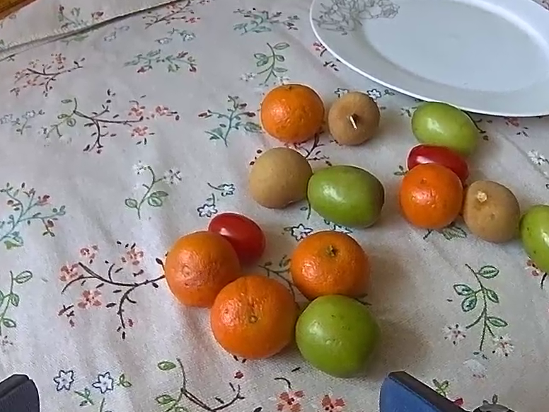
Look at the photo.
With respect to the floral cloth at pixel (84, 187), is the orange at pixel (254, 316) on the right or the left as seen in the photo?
right
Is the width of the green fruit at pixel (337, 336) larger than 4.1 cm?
no
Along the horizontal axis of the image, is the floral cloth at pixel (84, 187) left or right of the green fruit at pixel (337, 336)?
left
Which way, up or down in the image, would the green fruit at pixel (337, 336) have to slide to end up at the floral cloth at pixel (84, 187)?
up
